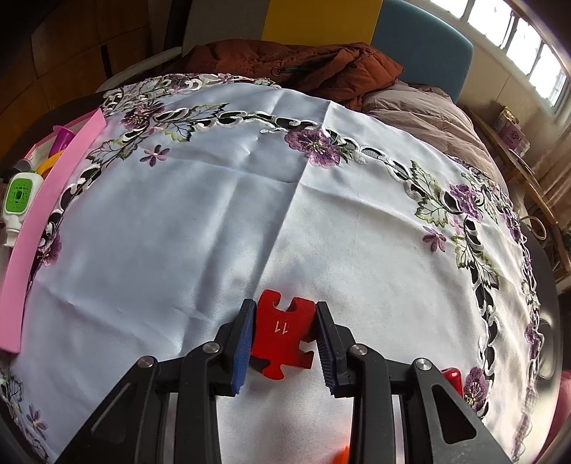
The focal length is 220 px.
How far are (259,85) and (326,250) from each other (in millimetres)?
281

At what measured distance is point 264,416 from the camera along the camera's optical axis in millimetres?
92

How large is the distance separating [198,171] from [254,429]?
7.29 inches

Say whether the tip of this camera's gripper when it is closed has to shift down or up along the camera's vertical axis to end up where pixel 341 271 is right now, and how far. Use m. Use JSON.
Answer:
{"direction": "up", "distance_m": 0.023}

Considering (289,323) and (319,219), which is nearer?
(289,323)

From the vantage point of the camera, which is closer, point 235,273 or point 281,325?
point 281,325

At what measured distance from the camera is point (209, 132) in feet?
0.61

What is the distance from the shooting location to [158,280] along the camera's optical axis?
118 mm

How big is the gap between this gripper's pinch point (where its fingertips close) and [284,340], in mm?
26

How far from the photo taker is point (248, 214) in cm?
15.0

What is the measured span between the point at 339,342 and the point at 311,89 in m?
0.52

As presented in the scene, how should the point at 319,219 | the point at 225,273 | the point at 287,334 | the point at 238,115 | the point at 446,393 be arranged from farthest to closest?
the point at 238,115 → the point at 319,219 → the point at 225,273 → the point at 287,334 → the point at 446,393

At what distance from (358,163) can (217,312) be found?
0.596ft

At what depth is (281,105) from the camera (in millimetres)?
232

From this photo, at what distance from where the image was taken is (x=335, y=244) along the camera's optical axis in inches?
5.87

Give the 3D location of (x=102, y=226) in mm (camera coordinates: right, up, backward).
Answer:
(-141, 18, -126)

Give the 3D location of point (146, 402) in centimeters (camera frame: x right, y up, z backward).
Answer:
(-4.3, -4.8, -4.6)

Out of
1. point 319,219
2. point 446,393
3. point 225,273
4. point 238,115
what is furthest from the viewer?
point 238,115

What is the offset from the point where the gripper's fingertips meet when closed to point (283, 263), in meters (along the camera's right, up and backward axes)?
(-0.002, 0.028, -0.007)

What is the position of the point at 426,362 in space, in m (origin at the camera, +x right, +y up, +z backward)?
(0.056, -0.044, -0.064)

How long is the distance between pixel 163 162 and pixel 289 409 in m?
0.21

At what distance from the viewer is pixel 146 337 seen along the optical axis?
10.1 centimetres

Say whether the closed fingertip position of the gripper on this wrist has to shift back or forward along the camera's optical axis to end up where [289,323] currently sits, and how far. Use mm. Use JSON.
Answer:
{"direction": "back", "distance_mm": 21}

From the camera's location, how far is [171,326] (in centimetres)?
10.7

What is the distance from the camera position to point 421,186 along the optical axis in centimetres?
20.1

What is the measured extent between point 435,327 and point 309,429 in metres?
0.12
